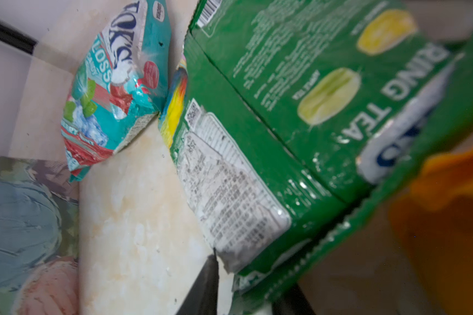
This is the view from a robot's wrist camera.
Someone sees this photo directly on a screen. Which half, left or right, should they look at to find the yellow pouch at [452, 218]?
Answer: right
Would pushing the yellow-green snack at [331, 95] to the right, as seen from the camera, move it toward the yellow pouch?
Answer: yes
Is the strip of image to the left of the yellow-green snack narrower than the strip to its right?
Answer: no
